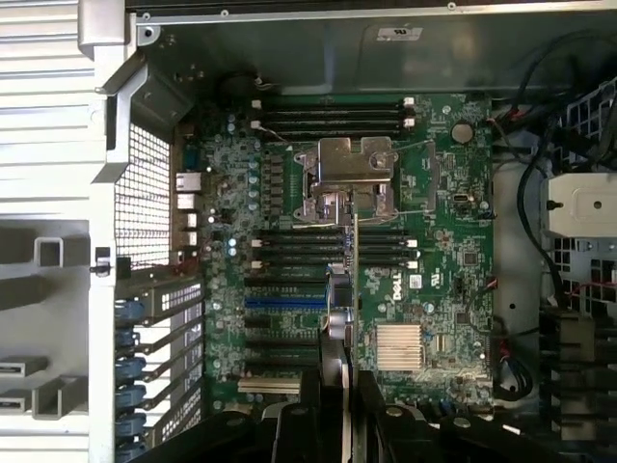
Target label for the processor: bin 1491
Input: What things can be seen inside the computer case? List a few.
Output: circuit board, memory slots, metal socket, heatsink, cables
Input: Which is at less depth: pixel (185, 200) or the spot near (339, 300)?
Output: The spot near (339, 300).
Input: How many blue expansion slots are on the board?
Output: There is one blue slot on the board.
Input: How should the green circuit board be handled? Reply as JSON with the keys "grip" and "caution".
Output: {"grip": "hold it by the edges", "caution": "avoid static and don't press on the components"}
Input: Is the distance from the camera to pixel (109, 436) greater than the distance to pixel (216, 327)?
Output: Nope.
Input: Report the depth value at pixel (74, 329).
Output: 40.6 cm.
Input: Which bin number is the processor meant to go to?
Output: Bin 1491
